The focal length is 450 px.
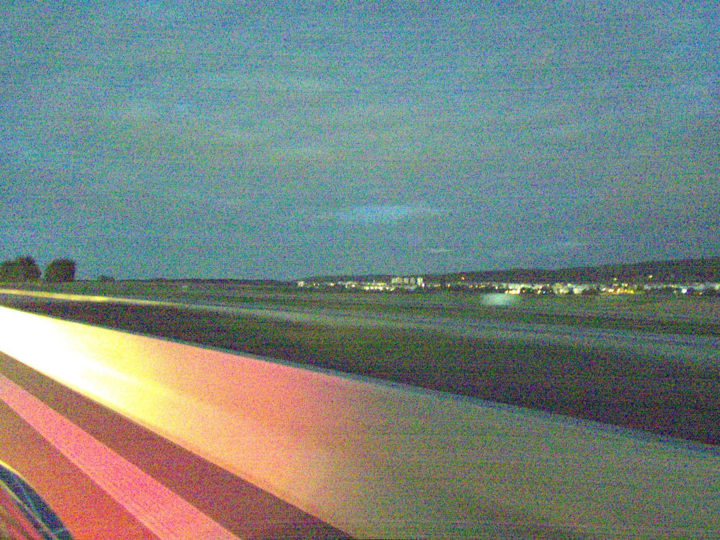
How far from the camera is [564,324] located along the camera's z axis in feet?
66.3

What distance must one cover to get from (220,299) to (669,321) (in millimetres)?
35167

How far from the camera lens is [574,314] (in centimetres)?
2009

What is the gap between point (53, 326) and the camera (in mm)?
7569

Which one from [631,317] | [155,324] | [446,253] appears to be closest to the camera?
[155,324]

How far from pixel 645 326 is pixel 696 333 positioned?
1721 mm

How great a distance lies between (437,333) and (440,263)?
14.3 m

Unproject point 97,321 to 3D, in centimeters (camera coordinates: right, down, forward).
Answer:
(-469, 89, 828)

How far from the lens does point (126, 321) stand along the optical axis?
834 centimetres

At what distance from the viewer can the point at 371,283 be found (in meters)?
4.43

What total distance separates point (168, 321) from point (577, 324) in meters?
17.5

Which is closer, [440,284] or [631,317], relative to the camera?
[631,317]

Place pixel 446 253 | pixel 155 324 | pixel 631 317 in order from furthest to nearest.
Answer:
pixel 446 253
pixel 631 317
pixel 155 324

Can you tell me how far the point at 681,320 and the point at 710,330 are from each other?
1.01m

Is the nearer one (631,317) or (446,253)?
(631,317)

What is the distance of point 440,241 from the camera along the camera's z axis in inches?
1125

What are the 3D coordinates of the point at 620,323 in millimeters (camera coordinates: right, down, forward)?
(11170, 2204, 18734)

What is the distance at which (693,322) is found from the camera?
668 inches

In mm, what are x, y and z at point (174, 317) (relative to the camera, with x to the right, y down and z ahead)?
(-3973, 983, 9826)

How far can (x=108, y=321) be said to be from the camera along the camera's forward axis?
8718 millimetres

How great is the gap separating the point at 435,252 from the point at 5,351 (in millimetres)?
23336

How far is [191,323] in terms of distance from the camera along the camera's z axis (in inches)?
327
